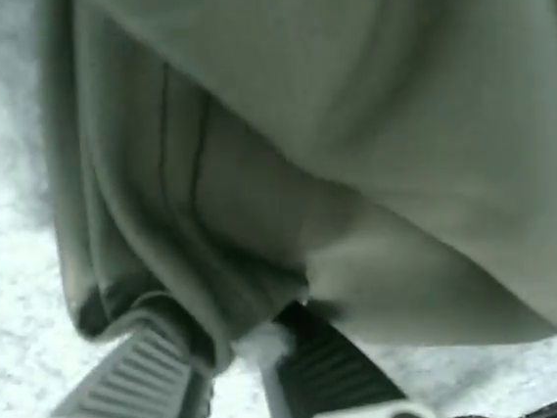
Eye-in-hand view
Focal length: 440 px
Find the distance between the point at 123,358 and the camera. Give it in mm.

I'd say 89 mm.

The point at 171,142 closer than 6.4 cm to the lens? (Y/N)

N.

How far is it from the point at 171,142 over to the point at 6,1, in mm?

Straight line: 37 mm.

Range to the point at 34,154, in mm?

95 mm or so.

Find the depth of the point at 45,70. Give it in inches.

About 3.0 in from the camera.

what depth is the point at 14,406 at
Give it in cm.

16.0 cm, roughly.

